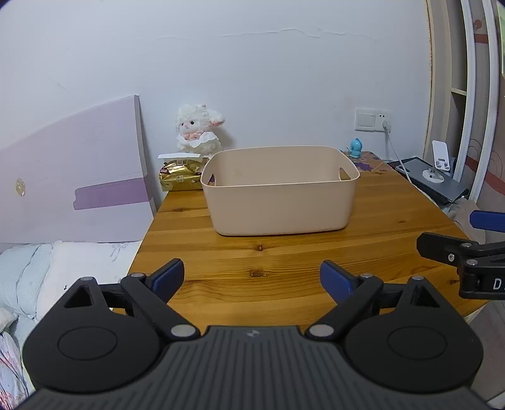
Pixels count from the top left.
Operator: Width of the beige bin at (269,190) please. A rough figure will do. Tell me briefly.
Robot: Probably around 26 centimeters.
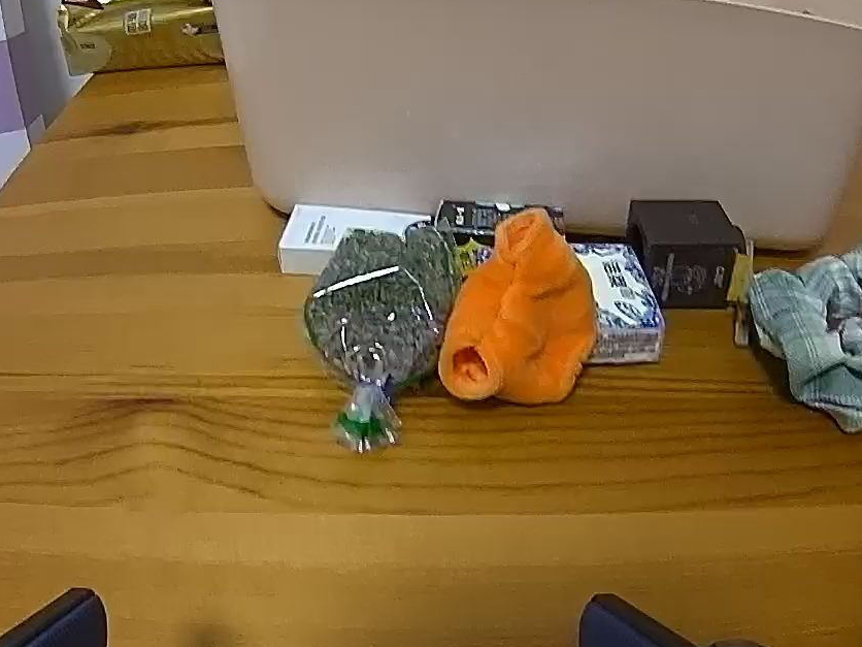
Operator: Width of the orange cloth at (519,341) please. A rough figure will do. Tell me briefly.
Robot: Probably around 5 centimeters.
